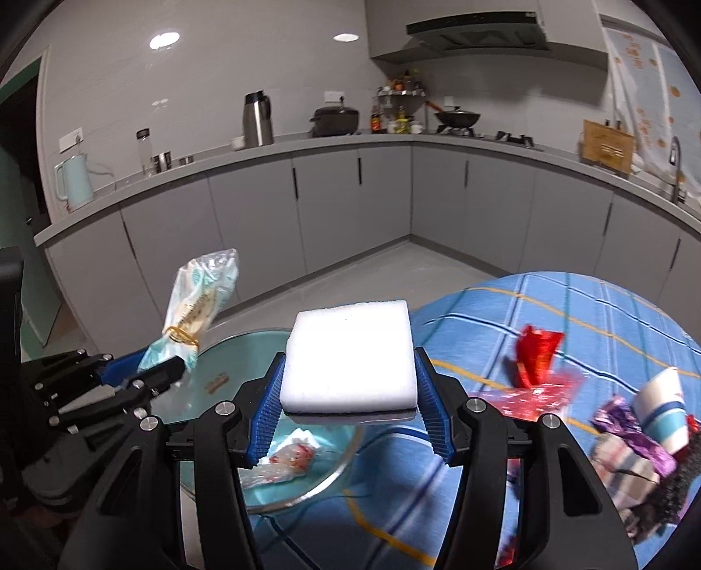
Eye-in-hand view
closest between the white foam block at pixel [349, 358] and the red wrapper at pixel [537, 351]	the white foam block
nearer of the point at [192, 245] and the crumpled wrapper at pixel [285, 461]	the crumpled wrapper at pixel [285, 461]
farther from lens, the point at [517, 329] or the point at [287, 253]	the point at [287, 253]
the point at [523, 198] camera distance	1.108 meters
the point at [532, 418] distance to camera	0.144 meters
